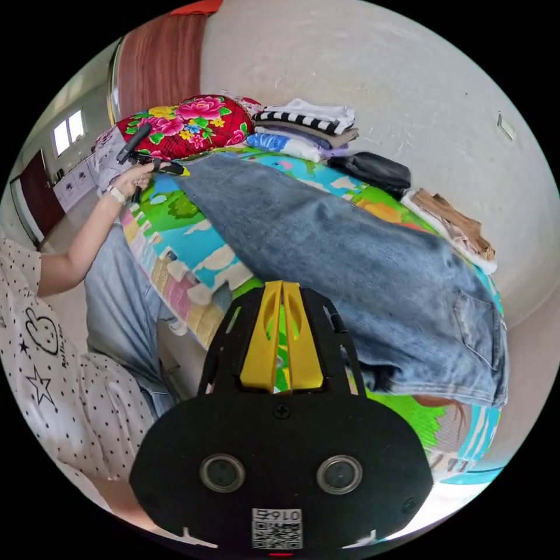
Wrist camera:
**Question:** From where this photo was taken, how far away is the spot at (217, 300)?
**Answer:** 26.6 cm

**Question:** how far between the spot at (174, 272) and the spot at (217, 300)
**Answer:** 12.2 cm

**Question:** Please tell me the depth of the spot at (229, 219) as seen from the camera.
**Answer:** 33.4 cm

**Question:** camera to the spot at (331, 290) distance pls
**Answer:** 23.8 cm

